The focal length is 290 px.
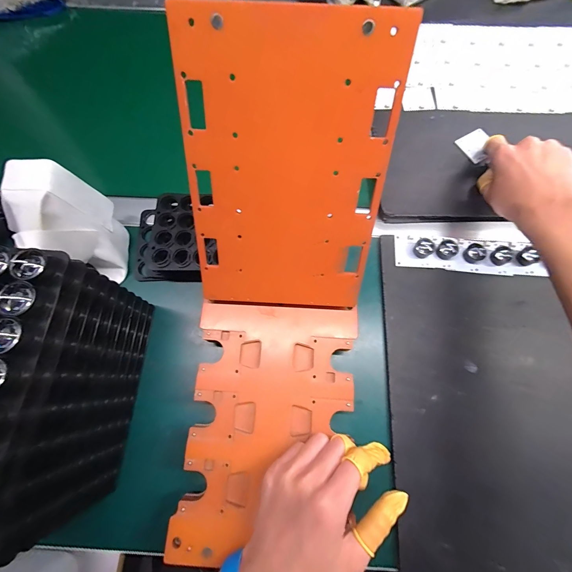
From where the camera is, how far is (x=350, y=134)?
0.216 m

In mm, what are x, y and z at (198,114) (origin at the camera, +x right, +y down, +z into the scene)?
(-67, -132, 216)

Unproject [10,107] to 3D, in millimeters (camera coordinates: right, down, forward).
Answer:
(-585, -379, 591)

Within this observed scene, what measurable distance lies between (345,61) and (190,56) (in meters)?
0.105

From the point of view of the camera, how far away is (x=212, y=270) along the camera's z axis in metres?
0.285

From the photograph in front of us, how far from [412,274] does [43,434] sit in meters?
0.382

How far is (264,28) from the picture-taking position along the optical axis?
0.184 meters

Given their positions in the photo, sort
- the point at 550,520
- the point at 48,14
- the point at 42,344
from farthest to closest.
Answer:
the point at 48,14 → the point at 550,520 → the point at 42,344

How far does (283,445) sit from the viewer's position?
277mm

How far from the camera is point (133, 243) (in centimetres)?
36.7

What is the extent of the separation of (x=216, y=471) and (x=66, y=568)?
346 mm

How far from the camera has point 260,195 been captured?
24.3 cm

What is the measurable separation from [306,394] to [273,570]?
12.9 cm

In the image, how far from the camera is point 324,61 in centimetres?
19.4

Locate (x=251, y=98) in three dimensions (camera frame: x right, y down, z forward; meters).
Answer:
(-0.025, -0.137, 0.206)

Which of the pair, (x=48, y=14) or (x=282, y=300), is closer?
(x=282, y=300)

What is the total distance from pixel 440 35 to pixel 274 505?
68.0cm

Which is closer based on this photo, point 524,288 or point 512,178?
point 512,178

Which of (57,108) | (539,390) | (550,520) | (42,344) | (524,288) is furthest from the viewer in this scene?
(57,108)

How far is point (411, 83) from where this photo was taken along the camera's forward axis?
1.443ft

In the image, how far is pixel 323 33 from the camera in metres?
0.185

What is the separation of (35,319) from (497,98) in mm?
618

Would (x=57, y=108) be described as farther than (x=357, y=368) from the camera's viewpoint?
Yes
